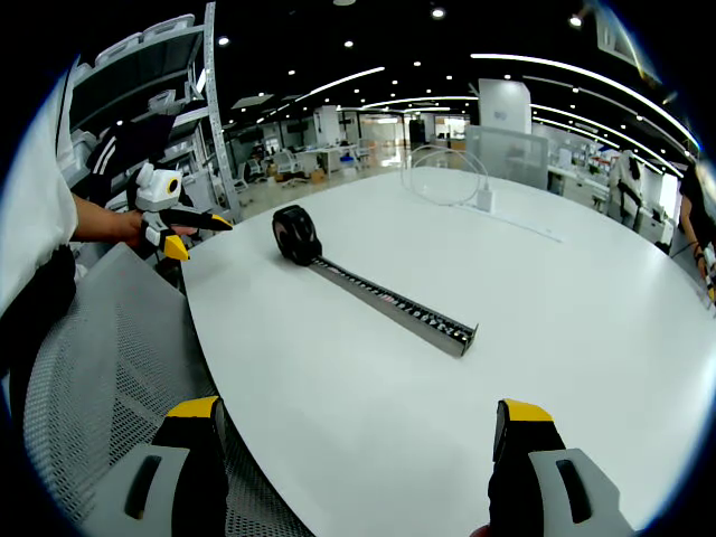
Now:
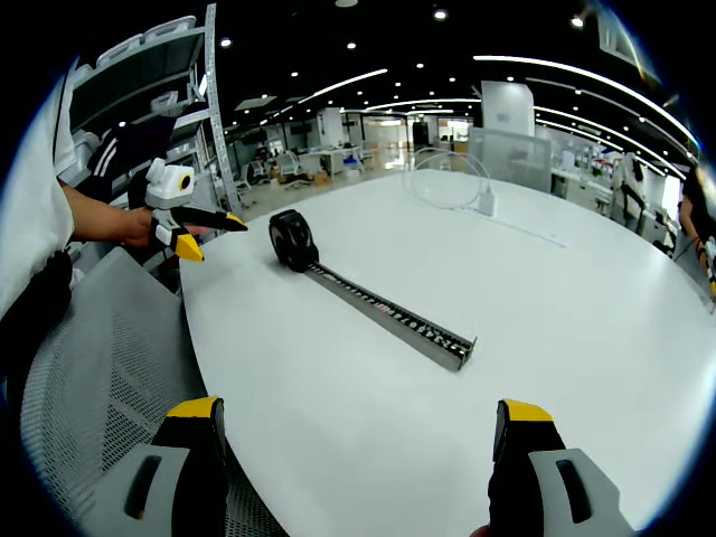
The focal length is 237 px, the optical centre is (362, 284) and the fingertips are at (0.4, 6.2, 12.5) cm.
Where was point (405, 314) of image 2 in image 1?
[409, 304]
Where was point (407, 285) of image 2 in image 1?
[409, 277]
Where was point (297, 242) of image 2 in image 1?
[301, 236]
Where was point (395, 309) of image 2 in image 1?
[399, 299]
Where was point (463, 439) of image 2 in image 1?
[463, 436]
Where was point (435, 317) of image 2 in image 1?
[437, 307]
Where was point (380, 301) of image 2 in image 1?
[384, 292]
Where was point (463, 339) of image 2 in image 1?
[465, 326]
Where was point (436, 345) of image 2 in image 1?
[440, 332]
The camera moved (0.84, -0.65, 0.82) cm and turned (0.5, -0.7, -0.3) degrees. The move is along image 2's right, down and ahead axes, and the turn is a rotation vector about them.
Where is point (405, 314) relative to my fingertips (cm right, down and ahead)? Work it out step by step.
Same point in image 1: (409, 304)
Lens distortion: small
Corrected for the turn = (409, 304) rotated by (-0.5, 0.7, 0.3) degrees = (412, 306)
Shift in y = 306 - 314 = -8 px, too small to triangulate
Depth ≈ 23.5 cm
Right of the camera = (x - centre x) × depth / focal length = (405 - 362) × 23.5 / 237 = 4.3 cm
Down from the camera = (y - centre y) × depth / focal length = (314 - 284) × 23.5 / 237 = 3.0 cm
From the fingertips = (right, down, depth) - fingertips = (4.3, 3.0, 23.5) - (0.4, 6.2, 12.5) = (3.9, -3.2, 11.0) cm
Between the fingers? no
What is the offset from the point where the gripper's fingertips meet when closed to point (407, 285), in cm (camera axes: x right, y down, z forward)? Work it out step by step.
Same point in image 1: (409, 277)
Lens distortion: small
Corrected for the turn = (409, 277) rotated by (-0.5, 0.7, 0.3) degrees = (412, 279)
Shift in y = 279 - 285 = -6 px, too small to triangulate
Depth ≈ 28.6 cm
Right of the camera ≈ 5.6 cm
Down from the camera ≈ 0.1 cm
From the fingertips = (right, down, depth) - fingertips = (5.6, 0.1, 28.6) - (0.4, 6.2, 12.5) = (5.2, -6.1, 16.1) cm
Between the fingers? no
